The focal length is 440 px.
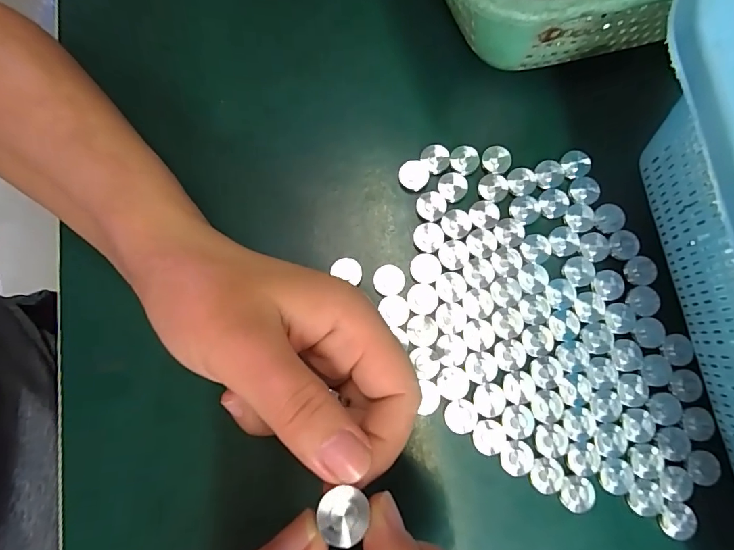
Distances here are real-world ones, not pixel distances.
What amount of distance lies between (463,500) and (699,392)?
12.4 cm

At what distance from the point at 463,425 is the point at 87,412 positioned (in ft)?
0.581

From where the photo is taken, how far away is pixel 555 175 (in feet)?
0.736

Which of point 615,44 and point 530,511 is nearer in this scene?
point 530,511

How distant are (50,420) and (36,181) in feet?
0.516

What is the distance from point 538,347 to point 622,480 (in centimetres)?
6.9

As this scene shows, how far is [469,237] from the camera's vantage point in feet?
0.724

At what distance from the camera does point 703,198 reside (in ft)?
0.614

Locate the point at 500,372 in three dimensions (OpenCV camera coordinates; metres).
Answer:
(0.064, 0.047, 0.206)

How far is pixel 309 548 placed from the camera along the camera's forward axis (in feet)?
0.401

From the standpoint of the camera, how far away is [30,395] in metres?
0.264

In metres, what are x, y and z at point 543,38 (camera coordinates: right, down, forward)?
(0.084, -0.111, 0.202)

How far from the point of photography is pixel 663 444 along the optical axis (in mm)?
197

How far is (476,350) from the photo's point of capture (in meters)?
0.209

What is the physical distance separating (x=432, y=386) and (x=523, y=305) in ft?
0.197

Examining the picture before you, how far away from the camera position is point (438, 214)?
0.224m

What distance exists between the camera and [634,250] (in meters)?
0.215

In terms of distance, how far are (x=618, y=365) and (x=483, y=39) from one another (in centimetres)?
17.5

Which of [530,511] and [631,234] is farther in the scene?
[631,234]

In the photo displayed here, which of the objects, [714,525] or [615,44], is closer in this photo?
[714,525]

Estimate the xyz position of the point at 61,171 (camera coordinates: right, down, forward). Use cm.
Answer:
(-11.4, -3.9, 17.3)
